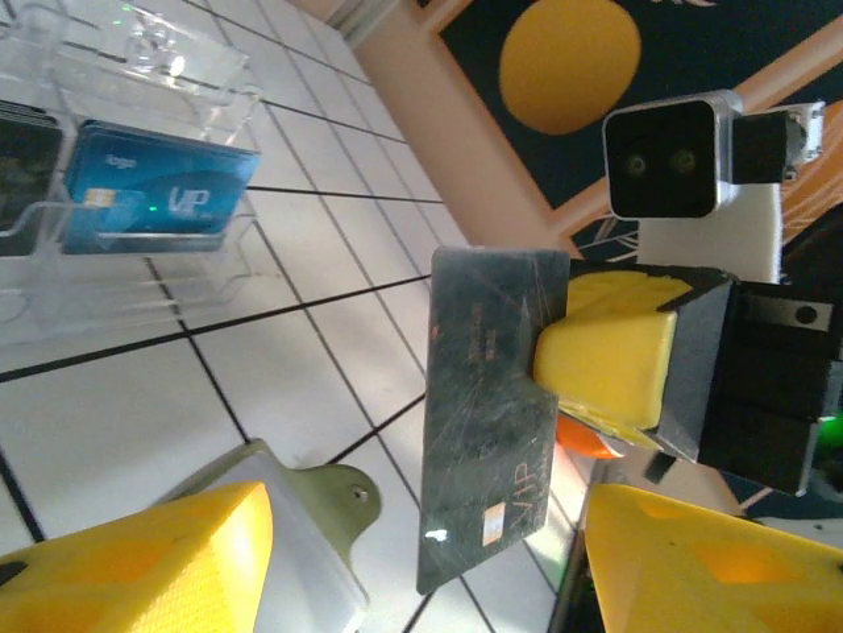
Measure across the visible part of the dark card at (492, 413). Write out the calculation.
Real size ≈ 8.4 cm
Opposite edges: (483, 560), (502, 251)
Apparent size = √((502 − 483)² + (560 − 251)²) = 310 px
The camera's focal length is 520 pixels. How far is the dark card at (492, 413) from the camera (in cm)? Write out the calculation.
Depth = focal length × real size / apparent size = 520 × 8.4 / 310 = 14.1 cm
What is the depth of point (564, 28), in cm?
68.0
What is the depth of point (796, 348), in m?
0.172
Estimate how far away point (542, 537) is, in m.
0.457
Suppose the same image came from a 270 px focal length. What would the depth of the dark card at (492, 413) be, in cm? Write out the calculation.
Depth = focal length × real size / apparent size = 270 × 8.4 / 310 = 7.3 cm
